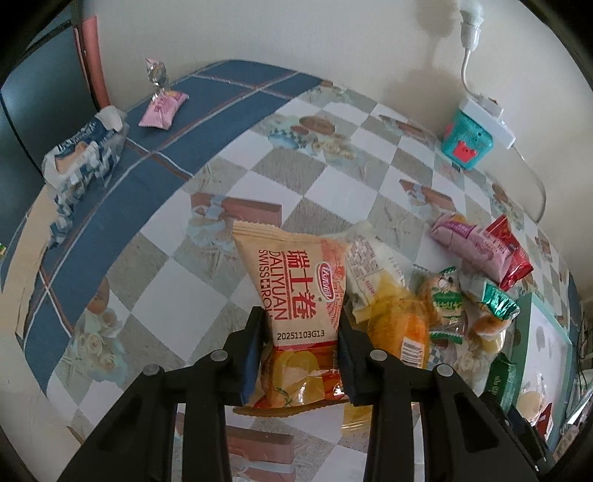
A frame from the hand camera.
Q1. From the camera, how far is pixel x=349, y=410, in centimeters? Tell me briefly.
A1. Relative to the camera, pixel x=349, y=410 sits at a depth of 11.8 cm.

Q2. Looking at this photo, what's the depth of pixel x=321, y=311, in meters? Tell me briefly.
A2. The z-distance from the camera to pixel x=321, y=311 is 0.098 m.

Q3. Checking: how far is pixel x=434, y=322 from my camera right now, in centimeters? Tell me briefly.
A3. Pixel x=434, y=322 sits 16.8 cm from the camera.

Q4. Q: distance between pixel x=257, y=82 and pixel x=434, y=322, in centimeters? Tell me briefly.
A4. The actual distance between pixel x=257, y=82 and pixel x=434, y=322 is close to 46.6 cm.

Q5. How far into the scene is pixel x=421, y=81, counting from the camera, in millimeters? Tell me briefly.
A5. The depth of pixel x=421, y=81 is 287 mm.

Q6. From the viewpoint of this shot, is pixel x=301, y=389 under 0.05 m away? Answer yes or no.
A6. no

